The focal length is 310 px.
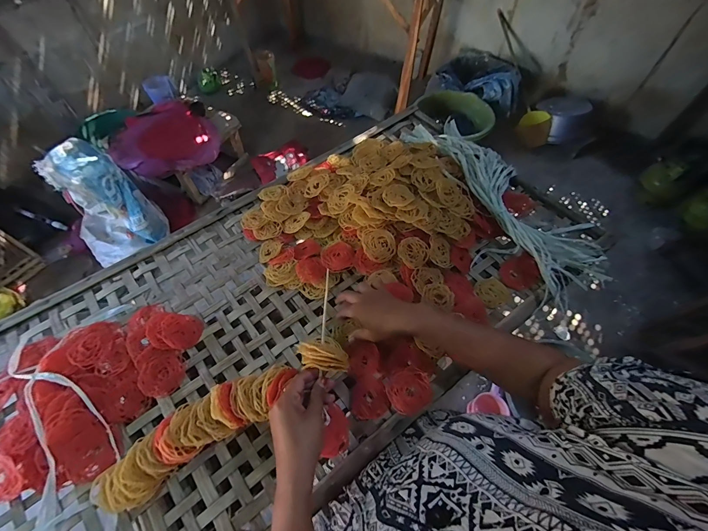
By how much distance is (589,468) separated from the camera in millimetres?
230

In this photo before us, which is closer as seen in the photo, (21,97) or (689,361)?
(689,361)

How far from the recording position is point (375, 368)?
513mm

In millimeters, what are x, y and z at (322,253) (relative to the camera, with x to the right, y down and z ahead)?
(-65, -25, 630)

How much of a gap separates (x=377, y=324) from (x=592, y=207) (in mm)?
1982

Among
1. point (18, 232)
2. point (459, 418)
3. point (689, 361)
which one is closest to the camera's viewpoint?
point (459, 418)

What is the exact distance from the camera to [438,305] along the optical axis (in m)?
0.563

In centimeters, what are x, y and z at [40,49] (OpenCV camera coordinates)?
(-183.5, -126.2, 182.6)

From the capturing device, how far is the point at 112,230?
1636 millimetres

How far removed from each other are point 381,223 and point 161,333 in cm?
43.7

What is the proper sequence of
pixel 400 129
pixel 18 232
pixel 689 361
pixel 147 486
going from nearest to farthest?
pixel 147 486 → pixel 400 129 → pixel 689 361 → pixel 18 232

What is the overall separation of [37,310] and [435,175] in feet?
2.722

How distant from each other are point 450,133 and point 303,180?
400 millimetres

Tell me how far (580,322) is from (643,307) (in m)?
0.328

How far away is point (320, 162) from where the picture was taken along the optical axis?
77.3 centimetres

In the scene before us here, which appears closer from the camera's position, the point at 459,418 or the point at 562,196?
the point at 459,418

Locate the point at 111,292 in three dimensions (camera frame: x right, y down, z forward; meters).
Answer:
(-0.483, 0.053, 0.622)

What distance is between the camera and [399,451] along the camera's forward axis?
1.358 ft

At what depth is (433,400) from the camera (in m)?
0.487

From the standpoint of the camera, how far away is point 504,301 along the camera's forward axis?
1.910 feet

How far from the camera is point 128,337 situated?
546 millimetres

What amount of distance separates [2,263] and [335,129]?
2131 millimetres
